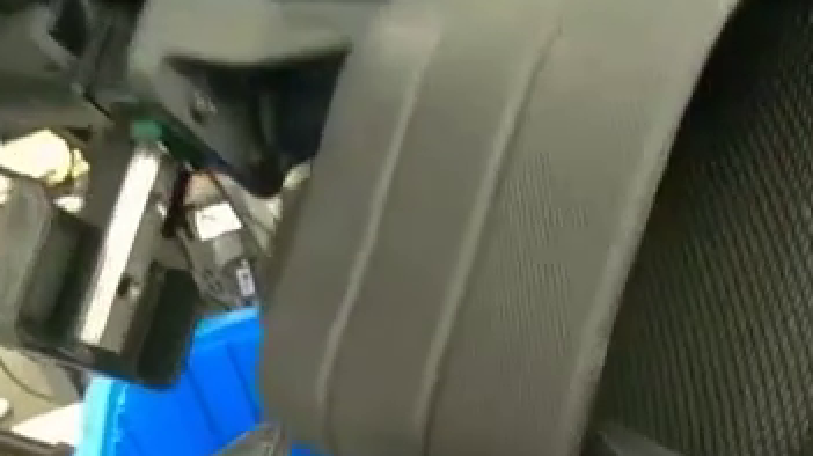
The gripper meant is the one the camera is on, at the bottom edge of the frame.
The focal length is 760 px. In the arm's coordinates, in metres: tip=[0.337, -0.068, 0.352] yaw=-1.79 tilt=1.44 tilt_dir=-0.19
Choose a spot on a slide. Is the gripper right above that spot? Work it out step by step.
Slide: pixel (570, 214)
Where the gripper would land: (453, 454)
Offset right in the image ≈ 0.023 m
Offset up in the image ≈ 0.009 m
Image right, in the arm's axes = (cos(yaw), sin(yaw)) = (cos(-1.79), sin(-1.79)) = (-0.217, -0.976)
Image up, in the arm's axes = (-sin(yaw), cos(yaw)) = (0.976, -0.217)
Move = offset right × image right + offset up × image up = 0.023 × (-0.217, -0.976) + 0.009 × (0.976, -0.217) = (0.004, -0.024) m
New position = tip + move = (0.337, -0.068) + (0.004, -0.024) = (0.341, -0.092) m
Length of the move = √(0.004² + (-0.024)²) = 0.024 m
Lined up (within 0.02 m)? 0.024 ≥ 0.02, so no
